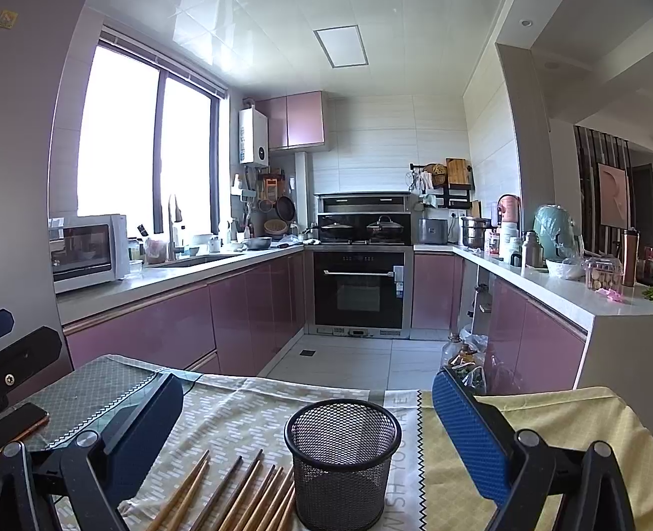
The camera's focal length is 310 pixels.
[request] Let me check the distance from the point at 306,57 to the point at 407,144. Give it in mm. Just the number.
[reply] 1299
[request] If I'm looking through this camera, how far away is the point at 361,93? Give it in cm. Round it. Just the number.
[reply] 272
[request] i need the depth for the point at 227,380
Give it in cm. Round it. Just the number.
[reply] 45
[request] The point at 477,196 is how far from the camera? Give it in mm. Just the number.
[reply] 2577
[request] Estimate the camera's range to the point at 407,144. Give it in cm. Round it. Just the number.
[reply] 279
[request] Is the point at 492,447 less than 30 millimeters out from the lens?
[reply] no
